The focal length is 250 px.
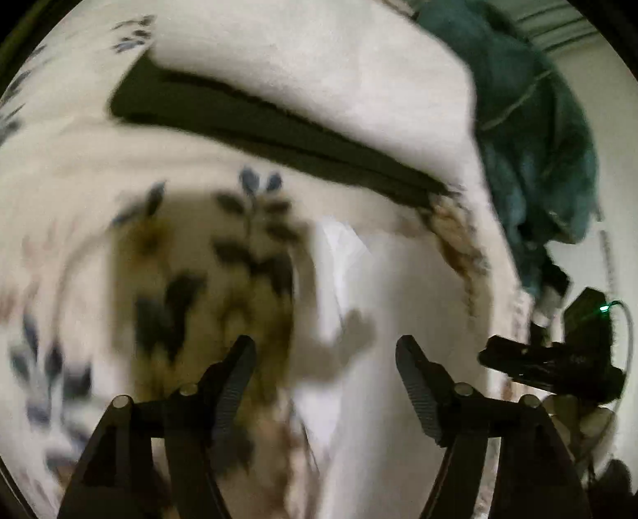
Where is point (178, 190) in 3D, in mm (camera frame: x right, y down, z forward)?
(-65, -32, 102)

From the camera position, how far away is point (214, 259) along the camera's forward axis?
11.2 cm

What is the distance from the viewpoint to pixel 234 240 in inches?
4.69

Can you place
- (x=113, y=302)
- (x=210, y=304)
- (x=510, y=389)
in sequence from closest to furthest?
(x=113, y=302)
(x=210, y=304)
(x=510, y=389)

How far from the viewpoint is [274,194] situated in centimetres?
13.4

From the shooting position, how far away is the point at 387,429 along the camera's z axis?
142 millimetres

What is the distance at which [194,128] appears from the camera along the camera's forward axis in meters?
0.104

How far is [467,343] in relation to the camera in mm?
218

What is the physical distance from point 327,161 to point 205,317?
0.106 meters

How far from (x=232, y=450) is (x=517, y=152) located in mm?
555

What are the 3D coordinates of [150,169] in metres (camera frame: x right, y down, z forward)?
(-0.078, -0.043, 0.093)

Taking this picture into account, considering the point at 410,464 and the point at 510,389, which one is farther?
the point at 510,389

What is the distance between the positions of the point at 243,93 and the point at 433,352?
219 mm

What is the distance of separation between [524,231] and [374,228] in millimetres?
436

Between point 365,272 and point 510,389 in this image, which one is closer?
point 365,272

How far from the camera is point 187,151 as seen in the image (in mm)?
105

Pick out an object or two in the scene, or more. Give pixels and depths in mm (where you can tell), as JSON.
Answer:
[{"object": "flowered bedspread", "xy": [186, 259], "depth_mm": 104}, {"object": "white pillow", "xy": [322, 81], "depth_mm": 86}, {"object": "small white garment", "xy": [363, 304], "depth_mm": 157}, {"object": "teal garment", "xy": [528, 127]}, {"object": "dark folded cloth", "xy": [260, 131], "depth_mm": 111}]

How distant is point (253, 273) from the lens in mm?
123
